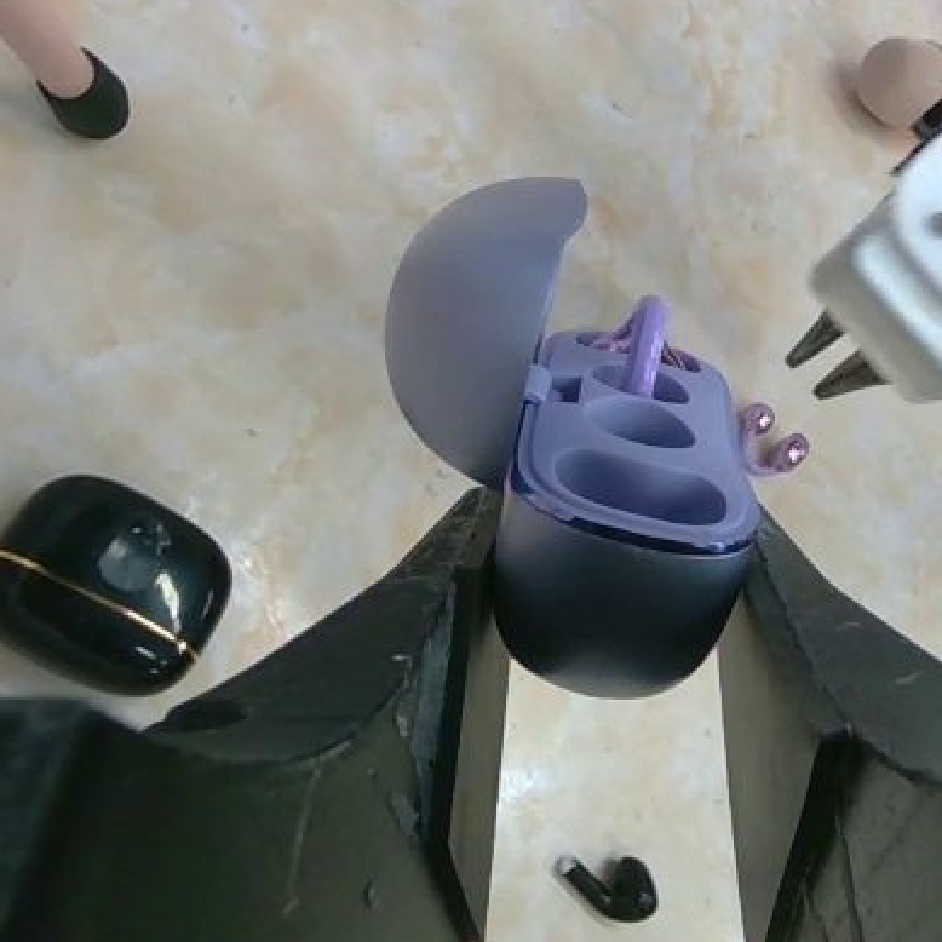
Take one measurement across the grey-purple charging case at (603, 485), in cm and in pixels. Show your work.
Actual size ≈ 6.5 cm
Edges: (472, 191), (687, 674)
Size in the image = √((687 - 472)² + (674 - 191)²) = 529 px
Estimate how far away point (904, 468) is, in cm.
48.3
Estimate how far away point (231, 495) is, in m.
0.289
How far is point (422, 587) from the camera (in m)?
0.106
